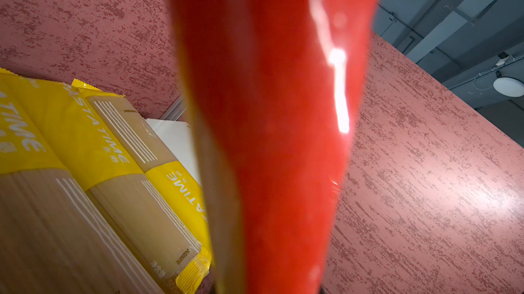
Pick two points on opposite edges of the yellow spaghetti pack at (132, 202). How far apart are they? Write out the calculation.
Actual span ~ 25.1 cm
Edges: (45, 80), (189, 283)
Span in the image = sqrt((189 - 45)**2 + (283 - 80)**2) = 249 px
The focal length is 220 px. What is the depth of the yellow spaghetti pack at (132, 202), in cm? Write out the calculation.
Distance = focal length * actual span / span in the image = 220 * 25.1 / 249 = 22.2 cm
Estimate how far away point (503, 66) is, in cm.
211.1
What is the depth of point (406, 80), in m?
0.655
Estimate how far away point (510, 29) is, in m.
2.290
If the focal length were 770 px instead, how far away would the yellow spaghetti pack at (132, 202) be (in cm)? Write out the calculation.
Distance = focal length * actual span / span in the image = 770 * 25.1 / 249 = 77.6 cm
